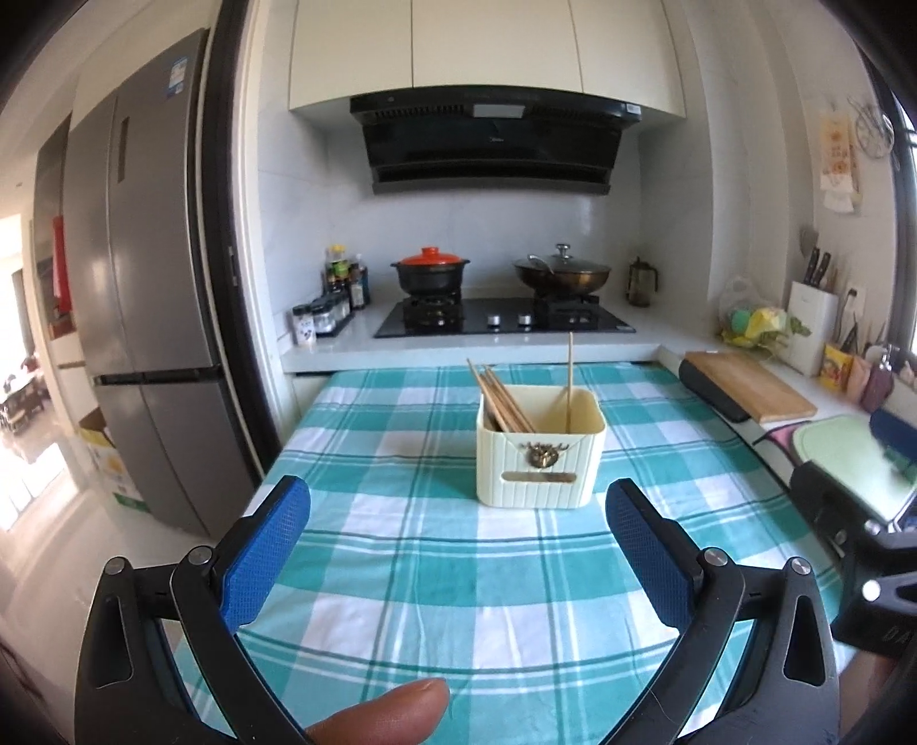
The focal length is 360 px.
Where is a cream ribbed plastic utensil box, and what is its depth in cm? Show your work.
Location: (510, 479)
Opposite edges: (476, 446), (602, 447)
Size in the image = sqrt((602 - 476)^2 + (447 - 446)^2) = 126 px
Real size ≈ 15.5 cm
Distance = focal length * real size / size in the image = 360 * 15.5 / 126 = 44.3 cm
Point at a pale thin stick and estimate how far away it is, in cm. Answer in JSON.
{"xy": [485, 391], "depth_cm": 49.7}
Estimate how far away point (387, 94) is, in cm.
75.9
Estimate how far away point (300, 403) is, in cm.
93.7
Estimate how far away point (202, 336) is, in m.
0.777
